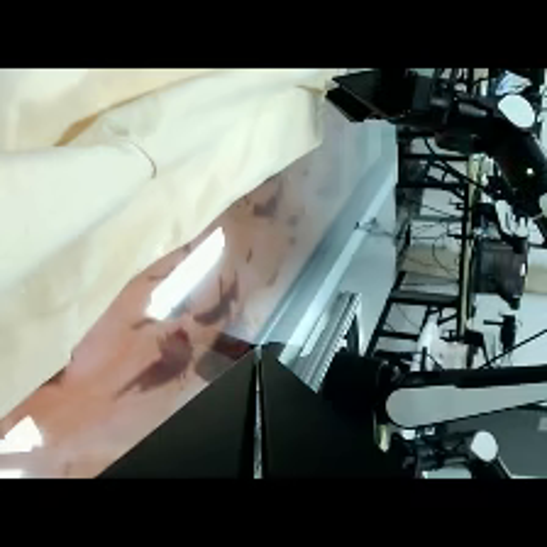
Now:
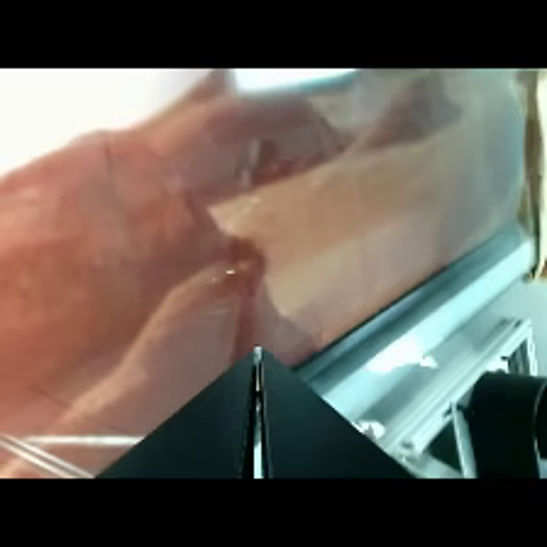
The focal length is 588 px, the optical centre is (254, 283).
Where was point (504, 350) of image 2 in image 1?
[344, 328]
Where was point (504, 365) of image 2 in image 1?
[344, 340]
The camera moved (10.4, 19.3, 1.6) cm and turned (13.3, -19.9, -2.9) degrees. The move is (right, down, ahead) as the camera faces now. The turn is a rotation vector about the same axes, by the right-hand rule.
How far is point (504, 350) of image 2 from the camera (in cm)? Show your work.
In image 1: (344, 328)
Lens distortion: small
With the camera's turn undone = (344, 328) rotated by (-13.3, 19.9, 2.9) degrees = (580, 499)
Shift in y = 499 − 350 = 149 px
Pixels from centre = 499 − 283 = 216 px
Depth = (focal length × move down − pixels from centre × move ahead) / shift = (588 × 19.3 − 216 × 1.6) / 149 = (11348.4 − 345.6) / 149 = 11002.8 / 149 = 73.8 cm
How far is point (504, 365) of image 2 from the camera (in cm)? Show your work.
In image 1: (344, 340)
Lens distortion: small
With the camera's turn undone = (344, 340) rotated by (-13.3, 19.9, 2.9) degrees = (580, 514)
Shift in y = 514 − 365 = 149 px
Pixels from centre = 514 − 283 = 231 px
Depth = (focal length × move down − pixels from centre × move ahead) / shift = (588 × 19.3 − 231 × 1.6) / 149 = (11348.4 − 369.6) / 149 = 10978.8 / 149 = 73.7 cm
